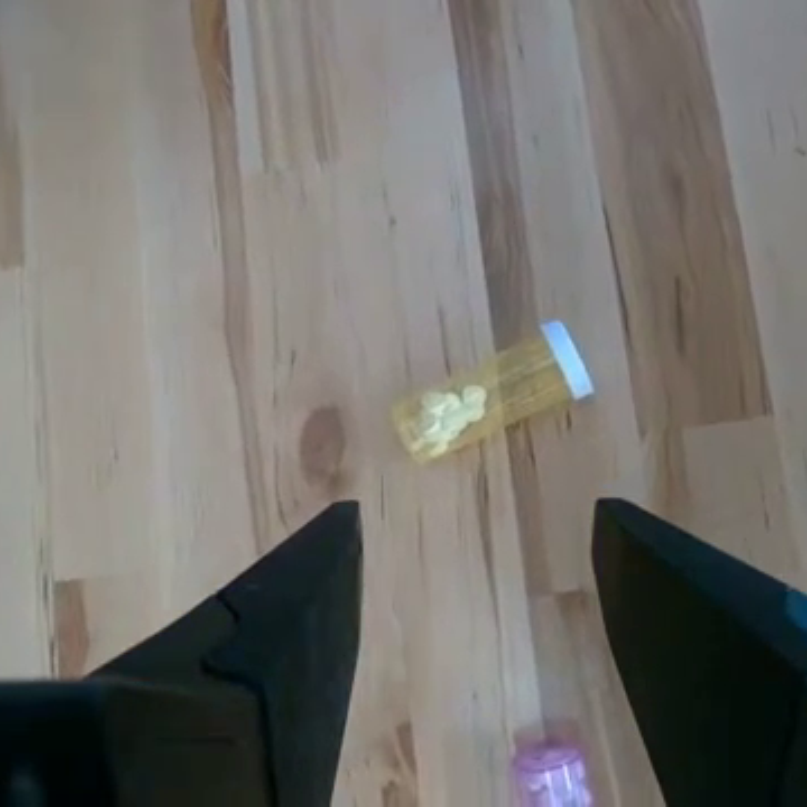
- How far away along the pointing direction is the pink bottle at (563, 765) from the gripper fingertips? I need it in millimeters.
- 83 millimeters
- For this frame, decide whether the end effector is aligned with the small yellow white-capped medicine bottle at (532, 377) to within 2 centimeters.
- no
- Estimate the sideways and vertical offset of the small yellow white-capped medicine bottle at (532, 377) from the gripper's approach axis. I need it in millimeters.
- right by 27 millimeters, down by 23 millimeters
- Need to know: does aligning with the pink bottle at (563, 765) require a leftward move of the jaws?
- no
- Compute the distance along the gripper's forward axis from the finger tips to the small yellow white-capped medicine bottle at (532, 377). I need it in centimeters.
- 14.0 centimeters
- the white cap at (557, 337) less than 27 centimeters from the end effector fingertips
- yes
